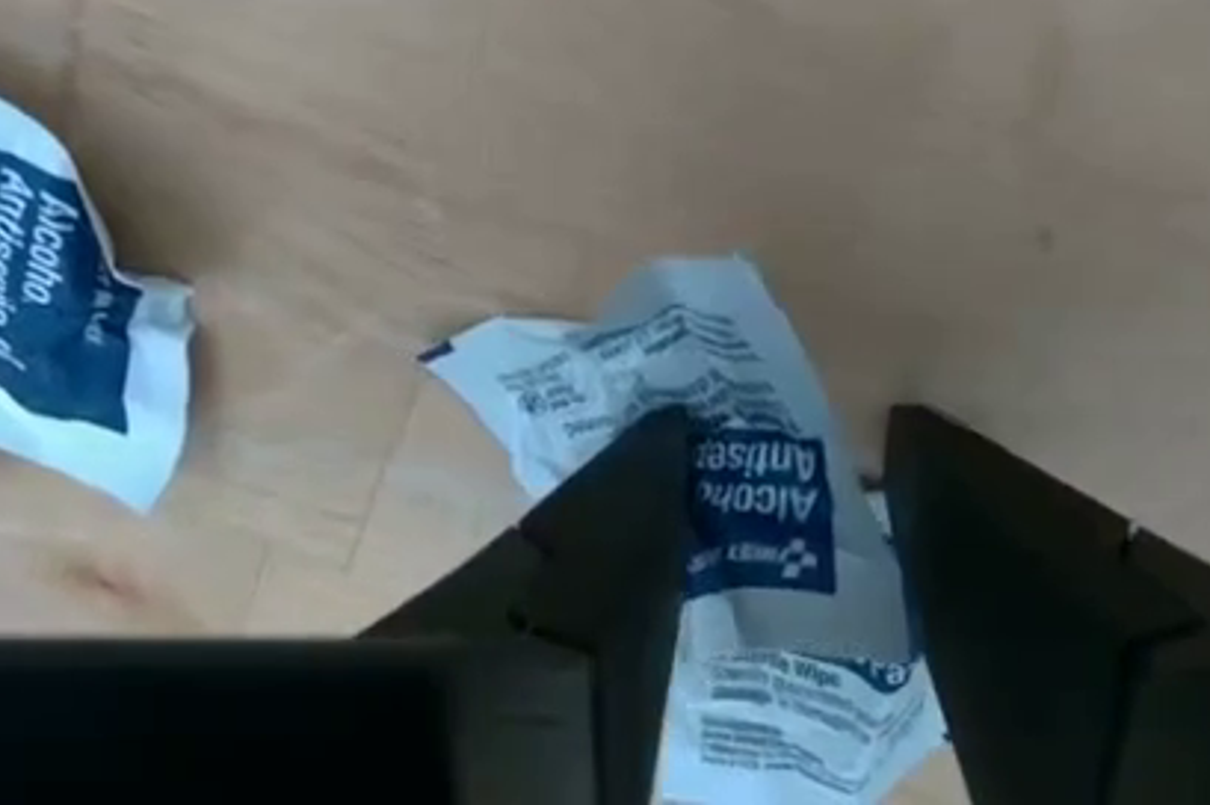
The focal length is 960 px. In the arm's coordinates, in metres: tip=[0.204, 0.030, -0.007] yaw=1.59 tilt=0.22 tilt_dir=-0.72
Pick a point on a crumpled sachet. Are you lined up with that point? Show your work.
Crumpled sachet: at (732, 516)
Spot straight below the gripper: (781, 439)
Error right in the picture: about -0.004 m
Error up in the picture: about -0.005 m
Picture right, in the arm's axes = (cos(yaw), sin(yaw)) = (cos(1.59), sin(1.59)) = (-0.019, 1.000)
Picture up, in the arm's axes = (-sin(yaw), cos(yaw)) = (-1.000, -0.019)
Move = error right * picture right + error up * picture up = -0.004 * (-0.019, 1.000) + (-0.005) * (-1.000, -0.019) = (0.005, -0.004) m
New position = tip + move = (0.204, 0.030) + (0.005, -0.004) = (0.209, 0.026) m
Distance to move = sqrt(0.005^2 + (-0.004)^2) = 0.006 m
Lined up (within 0.02 m)? 0.006 < 0.02, so yes
